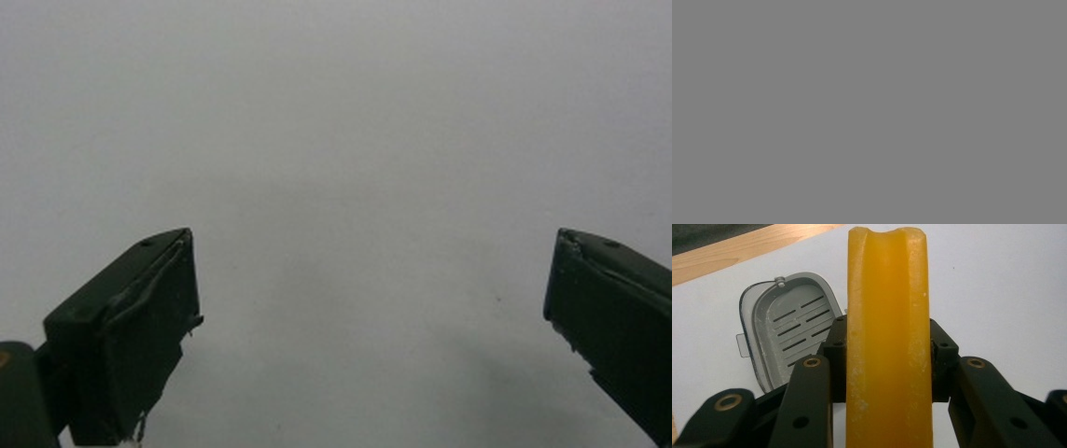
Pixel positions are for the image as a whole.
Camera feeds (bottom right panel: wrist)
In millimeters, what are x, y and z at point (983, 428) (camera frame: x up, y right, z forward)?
(-25, 31, 55)

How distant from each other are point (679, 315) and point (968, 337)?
33.1 cm

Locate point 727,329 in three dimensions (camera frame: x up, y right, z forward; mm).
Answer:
(8, -156, 220)

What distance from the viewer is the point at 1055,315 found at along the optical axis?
0.872ft

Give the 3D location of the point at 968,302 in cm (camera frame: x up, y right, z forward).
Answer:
(4.3, 12.9, 26.2)

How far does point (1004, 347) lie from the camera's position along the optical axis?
0.804 feet

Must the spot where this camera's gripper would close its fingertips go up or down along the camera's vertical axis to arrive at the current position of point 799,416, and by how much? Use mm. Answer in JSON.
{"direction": "down", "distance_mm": 19}

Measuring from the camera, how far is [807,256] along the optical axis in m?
0.26

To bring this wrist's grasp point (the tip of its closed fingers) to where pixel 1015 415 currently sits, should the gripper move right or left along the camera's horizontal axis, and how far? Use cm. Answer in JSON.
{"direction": "right", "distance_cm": 2.9}

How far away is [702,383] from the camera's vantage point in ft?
0.66

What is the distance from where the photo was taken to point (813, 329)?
0.621 feet

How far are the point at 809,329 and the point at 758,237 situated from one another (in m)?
0.18

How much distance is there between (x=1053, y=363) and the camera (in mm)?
245

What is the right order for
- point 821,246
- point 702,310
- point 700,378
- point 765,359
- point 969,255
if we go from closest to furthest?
point 765,359 → point 700,378 → point 702,310 → point 821,246 → point 969,255

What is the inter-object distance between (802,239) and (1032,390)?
0.35 m

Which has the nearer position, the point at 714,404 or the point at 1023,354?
the point at 714,404

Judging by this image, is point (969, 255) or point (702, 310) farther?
point (969, 255)

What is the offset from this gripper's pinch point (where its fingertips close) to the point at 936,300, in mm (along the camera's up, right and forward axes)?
(48, 75, 147)

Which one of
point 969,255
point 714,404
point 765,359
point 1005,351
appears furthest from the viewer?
point 969,255

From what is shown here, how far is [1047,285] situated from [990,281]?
8.3 cm

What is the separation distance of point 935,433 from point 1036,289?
0.791ft

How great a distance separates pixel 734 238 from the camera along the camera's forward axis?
27.4cm

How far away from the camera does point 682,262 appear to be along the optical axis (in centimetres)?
25.8

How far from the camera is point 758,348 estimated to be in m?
0.18

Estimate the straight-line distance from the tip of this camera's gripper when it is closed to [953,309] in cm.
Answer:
17.7

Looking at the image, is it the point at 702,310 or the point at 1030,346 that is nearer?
the point at 702,310

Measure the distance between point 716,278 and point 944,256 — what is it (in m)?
0.29
